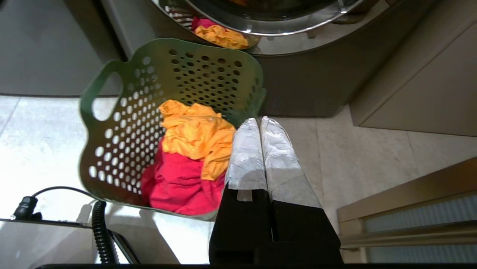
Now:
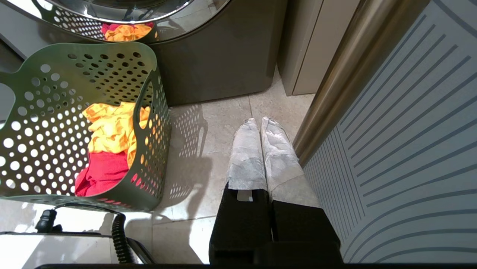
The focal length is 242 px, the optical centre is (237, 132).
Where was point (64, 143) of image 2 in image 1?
[141, 137]
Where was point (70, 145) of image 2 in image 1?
[145, 139]
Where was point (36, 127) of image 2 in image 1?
[128, 120]
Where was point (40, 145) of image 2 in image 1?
[126, 138]
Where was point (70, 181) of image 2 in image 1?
[138, 175]
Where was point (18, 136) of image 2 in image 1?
[116, 128]
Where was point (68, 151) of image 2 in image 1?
[142, 145]
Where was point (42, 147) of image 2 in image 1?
[128, 140]
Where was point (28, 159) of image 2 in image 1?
[116, 151]
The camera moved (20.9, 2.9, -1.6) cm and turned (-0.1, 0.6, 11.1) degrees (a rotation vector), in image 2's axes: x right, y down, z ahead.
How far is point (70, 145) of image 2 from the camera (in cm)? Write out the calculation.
Match in image 1: (145, 139)
Lens distortion: small
Corrected for the turn = (145, 139) rotated by (0.1, -0.6, -11.1) degrees = (145, 157)
Disparity in x = 145 - 70 = 75 px
Pixels from centre = 145 - 237 = -92 px
Depth = (focal length · move right - pixels from centre · move ahead) / disparity = (242 · 20.9 - (-92) · (-1.6)) / 75 = (5057.8 - 147.2) / 75 = 4910.6 / 75 = 65.5 cm
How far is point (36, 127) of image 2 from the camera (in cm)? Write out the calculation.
Match in image 1: (128, 120)
Lens distortion: small
Corrected for the turn = (128, 120) rotated by (0.1, -0.6, -11.1) degrees = (125, 141)
Disparity in x = 125 - 36 = 89 px
Pixels from centre = 125 - 237 = -112 px
Depth = (focal length · move right - pixels from centre · move ahead) / disparity = (242 · 20.9 - (-112) · (-1.6)) / 89 = (5057.8 - 179.2) / 89 = 4878.6 / 89 = 54.8 cm
